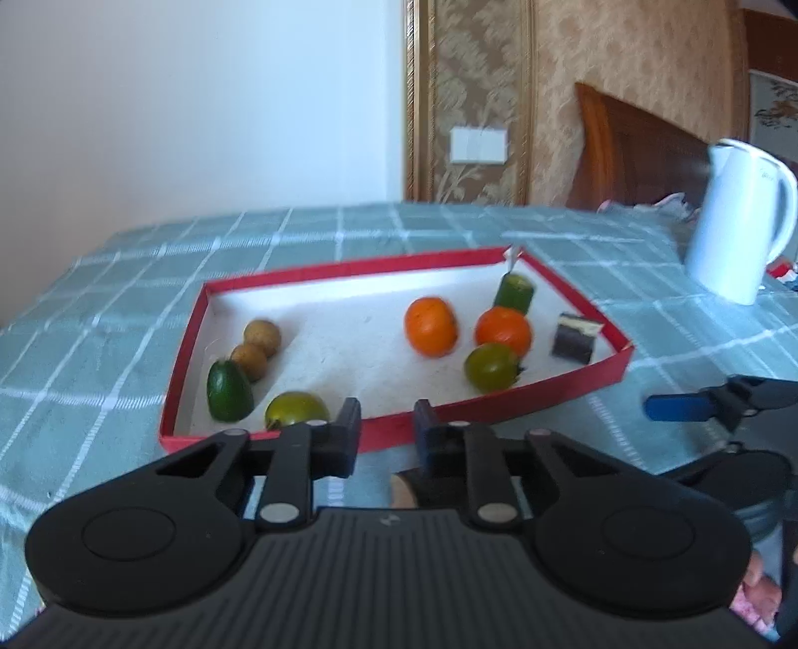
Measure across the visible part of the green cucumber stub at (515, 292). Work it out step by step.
Real size: about 3.2 cm
Edges: (498, 287), (532, 298)
Size in pixels = sqrt((532 - 498)^2 + (298 - 287)^2) = 36 px
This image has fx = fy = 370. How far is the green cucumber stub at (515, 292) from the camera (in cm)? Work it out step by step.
Depth = focal length * real size / size in pixels = 370 * 3.2 / 36 = 32.9 cm
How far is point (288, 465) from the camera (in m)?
0.077
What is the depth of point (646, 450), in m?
0.187
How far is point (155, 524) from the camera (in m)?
0.049
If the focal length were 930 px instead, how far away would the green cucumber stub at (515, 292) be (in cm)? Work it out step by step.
Depth = focal length * real size / size in pixels = 930 * 3.2 / 36 = 82.7 cm
